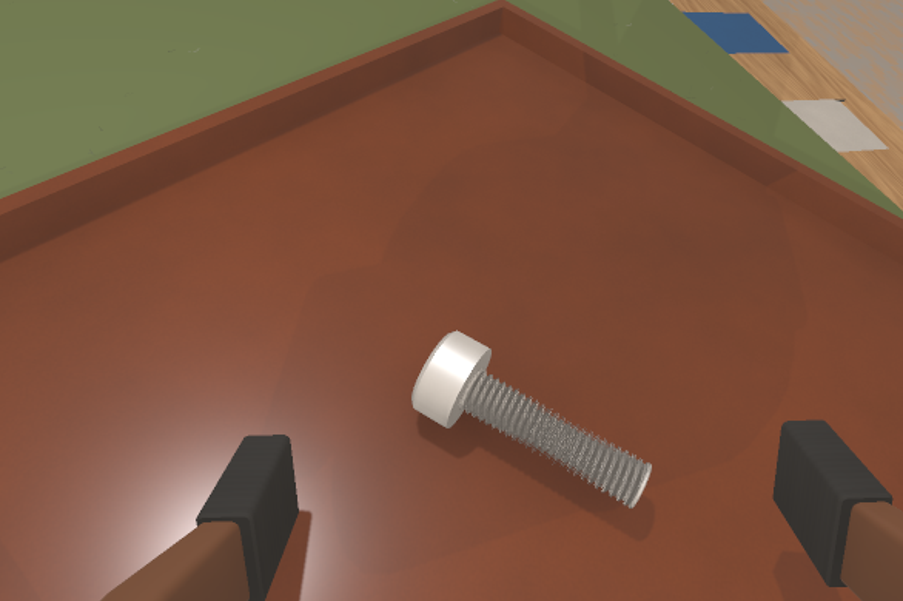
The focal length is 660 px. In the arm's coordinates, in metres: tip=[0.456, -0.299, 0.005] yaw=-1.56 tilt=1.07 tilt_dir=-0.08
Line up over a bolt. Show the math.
Bolt: at (501, 407)
Going straight down, the gripper lands at: (517, 510)
Error right in the picture: about -0.006 m
Error up in the picture: about 0.019 m
Picture right, in the arm's axes = (cos(yaw), sin(yaw)) = (cos(-1.56), sin(-1.56)) = (0.011, -1.000)
Picture up, in the arm's axes = (-sin(yaw), cos(yaw)) = (1.000, 0.011)
Move = error right * picture right + error up * picture up = -0.006 * (0.011, -1.000) + 0.019 * (1.000, 0.011) = (0.019, 0.006) m
Goal = tip + move = (0.456, -0.299) + (0.019, 0.006) = (0.475, -0.293) m
Distance to move = sqrt(0.019^2 + 0.006^2) = 0.01992 m
Lined up before moving (within 0.02 m)? 0.01992 < 0.02, so yes
